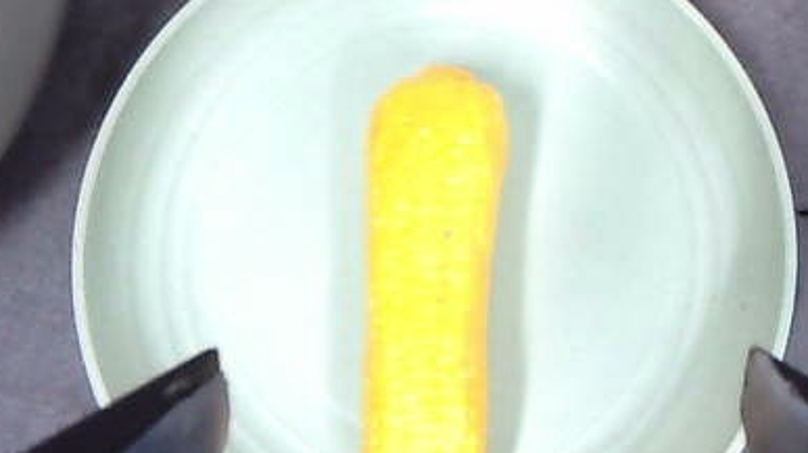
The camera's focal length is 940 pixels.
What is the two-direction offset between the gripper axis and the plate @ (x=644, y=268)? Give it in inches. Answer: Right: 1.9 inches, down: 2.0 inches.
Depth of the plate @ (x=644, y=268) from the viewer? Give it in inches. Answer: 11.1 inches.
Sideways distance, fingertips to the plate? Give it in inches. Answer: Right: 1.9 inches.
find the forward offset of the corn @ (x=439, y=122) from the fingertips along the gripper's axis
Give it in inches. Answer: 5.1 inches.
